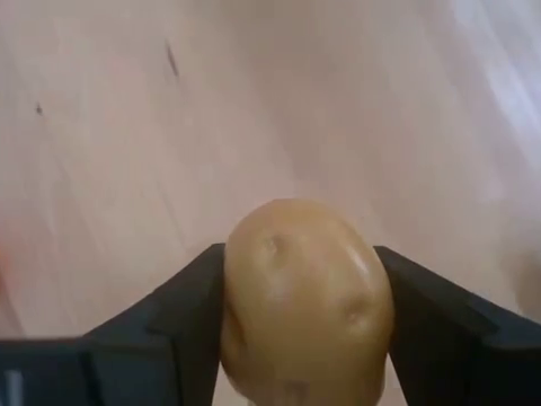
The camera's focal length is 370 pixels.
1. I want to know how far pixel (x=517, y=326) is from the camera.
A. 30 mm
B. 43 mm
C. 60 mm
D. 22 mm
C. 60 mm
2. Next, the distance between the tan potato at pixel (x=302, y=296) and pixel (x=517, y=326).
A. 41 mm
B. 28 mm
A. 41 mm
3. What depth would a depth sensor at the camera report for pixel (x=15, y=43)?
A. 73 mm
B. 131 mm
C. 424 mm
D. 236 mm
D. 236 mm
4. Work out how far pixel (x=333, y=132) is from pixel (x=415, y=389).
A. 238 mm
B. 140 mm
A. 238 mm
